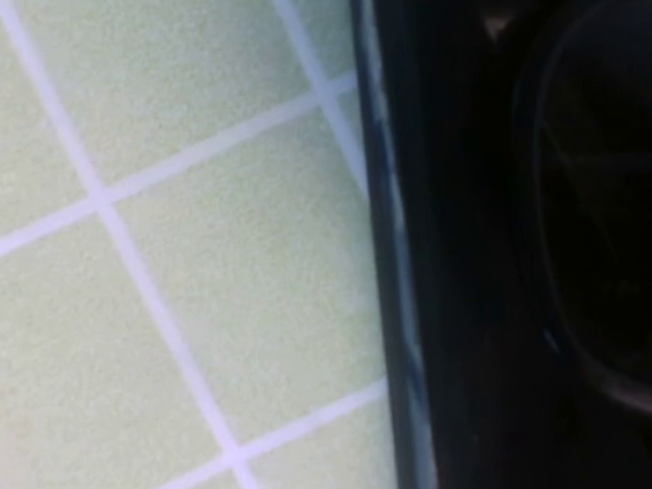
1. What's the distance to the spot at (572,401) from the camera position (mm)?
139
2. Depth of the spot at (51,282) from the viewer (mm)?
146
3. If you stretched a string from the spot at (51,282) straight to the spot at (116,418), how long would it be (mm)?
24
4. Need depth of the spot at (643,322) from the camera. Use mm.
138
